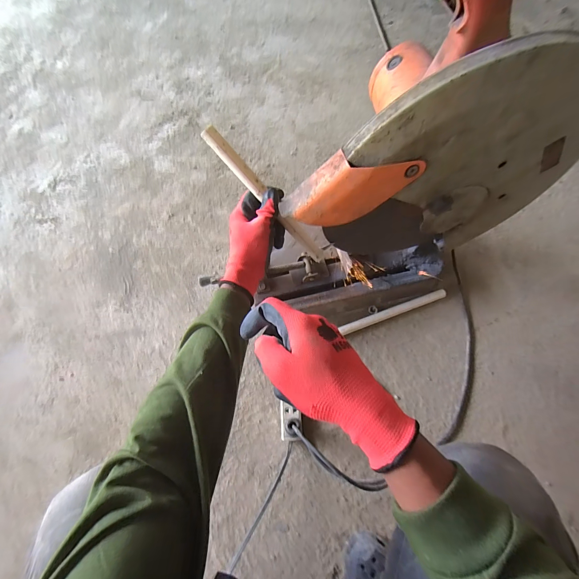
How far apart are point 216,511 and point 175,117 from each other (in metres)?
1.179

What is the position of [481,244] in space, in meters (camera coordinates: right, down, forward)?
(0.512, -0.120, 0.770)

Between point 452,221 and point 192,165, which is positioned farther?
point 192,165

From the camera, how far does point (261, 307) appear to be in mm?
280

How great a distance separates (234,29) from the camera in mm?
1208

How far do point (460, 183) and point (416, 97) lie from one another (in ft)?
0.453

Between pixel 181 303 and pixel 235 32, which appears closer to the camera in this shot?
pixel 181 303

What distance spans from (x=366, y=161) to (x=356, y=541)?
63.4 cm

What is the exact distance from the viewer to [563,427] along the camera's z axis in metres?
0.607

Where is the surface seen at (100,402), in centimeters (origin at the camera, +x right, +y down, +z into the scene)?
(-44.6, 26.7, 68.0)

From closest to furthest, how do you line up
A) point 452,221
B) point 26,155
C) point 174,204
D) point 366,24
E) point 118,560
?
point 118,560 < point 452,221 < point 174,204 < point 26,155 < point 366,24

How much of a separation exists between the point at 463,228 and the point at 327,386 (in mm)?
383

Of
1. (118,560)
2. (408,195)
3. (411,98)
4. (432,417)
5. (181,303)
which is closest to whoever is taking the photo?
(118,560)

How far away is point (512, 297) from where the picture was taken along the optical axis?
0.721m

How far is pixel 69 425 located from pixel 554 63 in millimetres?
984

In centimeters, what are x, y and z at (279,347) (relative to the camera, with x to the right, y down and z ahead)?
(-0.9, 5.1, 25.2)

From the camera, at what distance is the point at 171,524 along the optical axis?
0.740ft

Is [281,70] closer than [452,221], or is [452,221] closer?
[452,221]

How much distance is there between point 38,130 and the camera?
1.051m

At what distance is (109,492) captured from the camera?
0.735ft

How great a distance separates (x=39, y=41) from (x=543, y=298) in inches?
83.46

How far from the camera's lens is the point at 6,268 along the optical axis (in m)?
0.837

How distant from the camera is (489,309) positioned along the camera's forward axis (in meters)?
0.709
